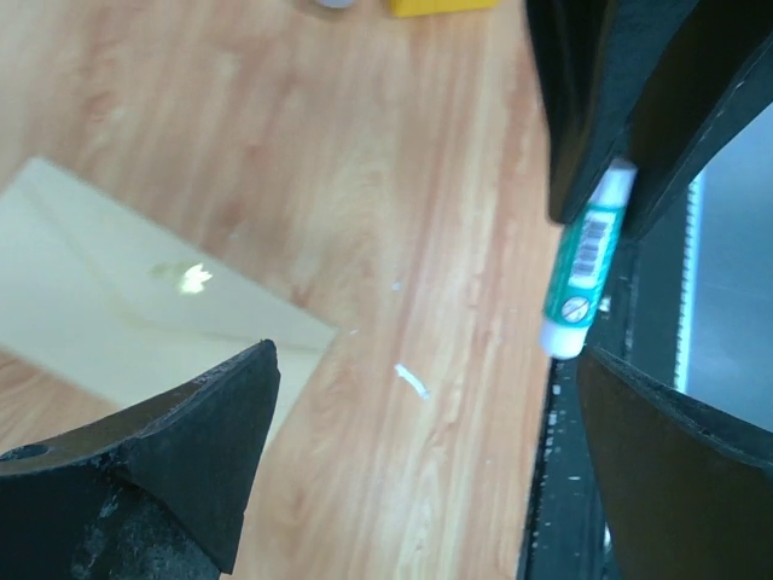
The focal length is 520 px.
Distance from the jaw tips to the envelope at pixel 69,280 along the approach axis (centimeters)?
12.8 centimeters
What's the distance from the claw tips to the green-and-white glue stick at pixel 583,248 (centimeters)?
7.1 centimeters
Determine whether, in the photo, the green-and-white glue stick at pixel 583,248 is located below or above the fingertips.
above
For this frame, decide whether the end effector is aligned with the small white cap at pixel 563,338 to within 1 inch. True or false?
false
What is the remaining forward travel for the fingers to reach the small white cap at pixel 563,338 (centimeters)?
3.1 centimeters
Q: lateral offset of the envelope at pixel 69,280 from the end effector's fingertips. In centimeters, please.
22.5 centimeters to the left
